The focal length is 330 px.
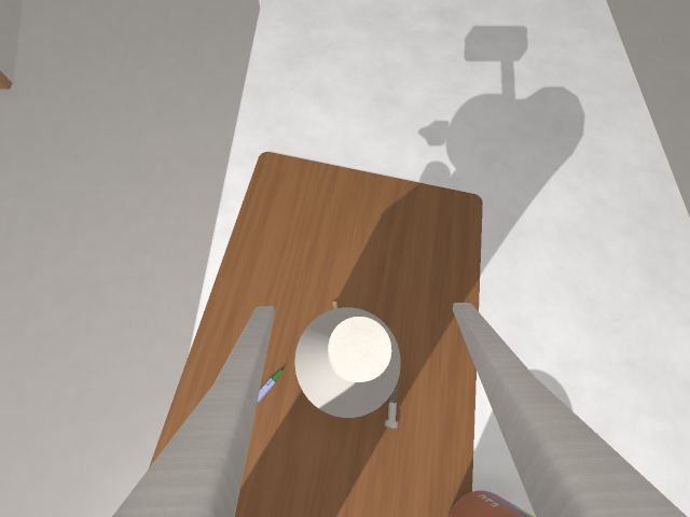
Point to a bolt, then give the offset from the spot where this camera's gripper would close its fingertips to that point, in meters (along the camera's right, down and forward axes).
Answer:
[392,410], offset (0.041, 0.134, 0.211)

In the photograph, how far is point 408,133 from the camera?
48.1 centimetres

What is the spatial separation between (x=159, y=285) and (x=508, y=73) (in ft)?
3.957

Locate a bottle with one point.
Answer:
(352,359)

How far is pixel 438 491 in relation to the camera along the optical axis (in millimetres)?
320

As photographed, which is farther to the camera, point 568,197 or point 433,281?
point 568,197

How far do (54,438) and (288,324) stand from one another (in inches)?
44.65

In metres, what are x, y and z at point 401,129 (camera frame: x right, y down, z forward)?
(0.082, -0.186, 0.482)

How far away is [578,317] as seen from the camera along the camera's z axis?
0.398 m

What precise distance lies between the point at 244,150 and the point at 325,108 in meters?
0.135

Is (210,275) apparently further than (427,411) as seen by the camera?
Yes

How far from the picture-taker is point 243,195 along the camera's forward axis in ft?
1.388

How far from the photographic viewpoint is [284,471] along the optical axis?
31.7 centimetres

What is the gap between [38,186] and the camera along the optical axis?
1300 mm

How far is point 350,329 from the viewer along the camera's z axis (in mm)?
160

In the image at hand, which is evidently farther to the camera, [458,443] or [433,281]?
[433,281]

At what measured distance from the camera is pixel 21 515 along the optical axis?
0.933 metres

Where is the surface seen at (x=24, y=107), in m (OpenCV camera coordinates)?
(-1.375, -0.649, 1.430)

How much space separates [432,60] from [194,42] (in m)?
1.601
